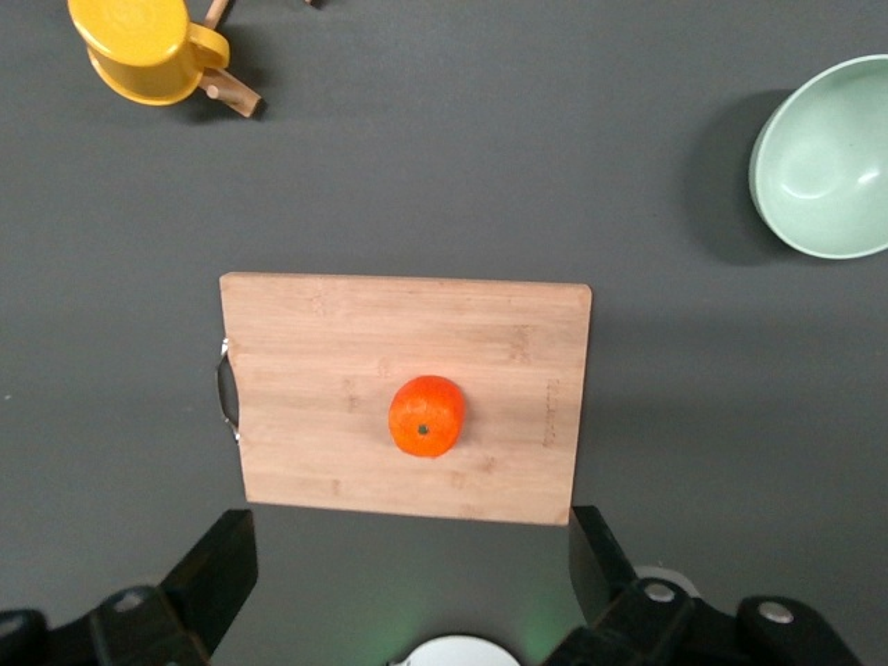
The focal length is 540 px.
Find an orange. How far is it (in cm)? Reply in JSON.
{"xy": [426, 412], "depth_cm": 44.8}
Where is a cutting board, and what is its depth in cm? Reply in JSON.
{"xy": [325, 347], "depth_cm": 49.9}
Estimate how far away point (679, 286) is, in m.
0.461
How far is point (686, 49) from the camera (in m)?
0.408
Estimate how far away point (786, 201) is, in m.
0.423
